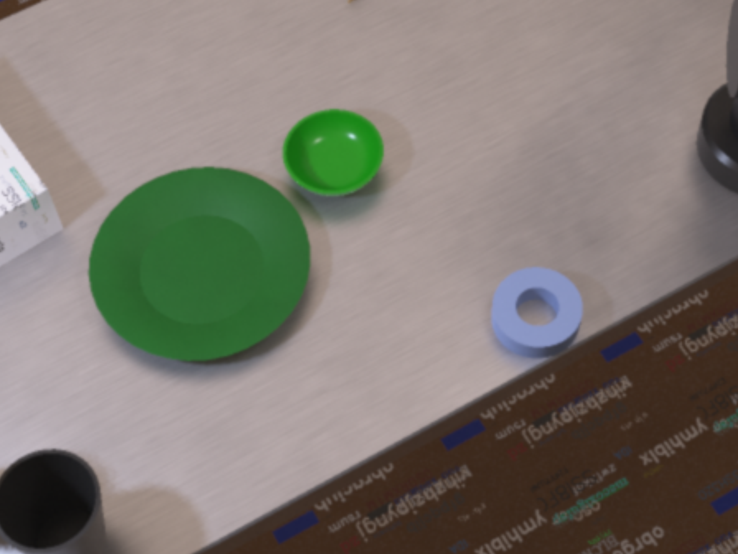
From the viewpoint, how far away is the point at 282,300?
45.01 inches

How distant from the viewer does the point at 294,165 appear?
1.203m

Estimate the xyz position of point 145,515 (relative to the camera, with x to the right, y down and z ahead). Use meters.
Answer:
(-0.156, 0.166, 1.080)

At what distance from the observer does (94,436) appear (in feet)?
3.644

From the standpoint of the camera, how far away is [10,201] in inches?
44.85

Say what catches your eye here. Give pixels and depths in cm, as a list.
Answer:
- plate (200, 262): 117.3 cm
- bowl (333, 152): 121.8 cm

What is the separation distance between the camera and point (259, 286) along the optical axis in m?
1.161

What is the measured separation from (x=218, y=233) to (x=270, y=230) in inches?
1.64

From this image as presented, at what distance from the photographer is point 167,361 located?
3.732ft

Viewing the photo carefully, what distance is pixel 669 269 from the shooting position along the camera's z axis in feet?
3.810

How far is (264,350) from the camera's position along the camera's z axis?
1140 mm

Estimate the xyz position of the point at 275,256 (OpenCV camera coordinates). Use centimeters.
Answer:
(-7.1, -1.6, 116.8)
